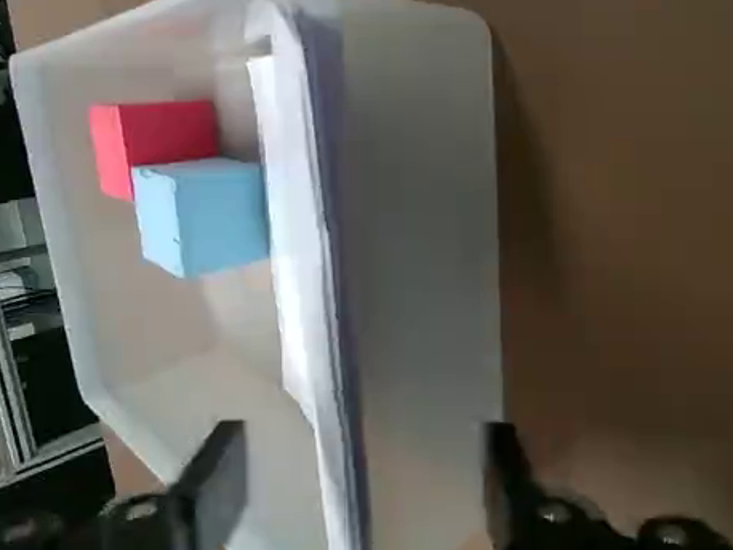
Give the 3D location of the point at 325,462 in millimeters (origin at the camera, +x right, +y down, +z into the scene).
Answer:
(-13, 60, 203)

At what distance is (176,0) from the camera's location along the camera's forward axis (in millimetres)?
199

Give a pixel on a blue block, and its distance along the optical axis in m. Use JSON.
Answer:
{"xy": [205, 215], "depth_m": 0.362}

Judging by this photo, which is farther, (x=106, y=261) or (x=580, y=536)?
(x=106, y=261)

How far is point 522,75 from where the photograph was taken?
0.222 meters

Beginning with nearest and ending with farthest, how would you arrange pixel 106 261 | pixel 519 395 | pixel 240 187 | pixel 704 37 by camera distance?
pixel 704 37
pixel 519 395
pixel 240 187
pixel 106 261

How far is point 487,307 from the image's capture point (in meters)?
0.252

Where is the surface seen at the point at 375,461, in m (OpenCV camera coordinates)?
(0.003, 0.064, 0.218)

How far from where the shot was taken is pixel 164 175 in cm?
35.9

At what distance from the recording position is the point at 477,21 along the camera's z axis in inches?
8.85

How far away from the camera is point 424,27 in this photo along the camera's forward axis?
20.4 cm

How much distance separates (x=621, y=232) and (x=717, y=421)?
0.069 meters

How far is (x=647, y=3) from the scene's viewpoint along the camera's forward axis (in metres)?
0.182

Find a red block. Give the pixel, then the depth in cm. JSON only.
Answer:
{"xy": [149, 138], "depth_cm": 39.4}

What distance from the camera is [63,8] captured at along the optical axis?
605 mm

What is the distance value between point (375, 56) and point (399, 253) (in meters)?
0.065

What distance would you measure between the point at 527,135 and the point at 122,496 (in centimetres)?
87.1

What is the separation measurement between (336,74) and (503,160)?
8.7 centimetres

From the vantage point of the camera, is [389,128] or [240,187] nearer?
[389,128]
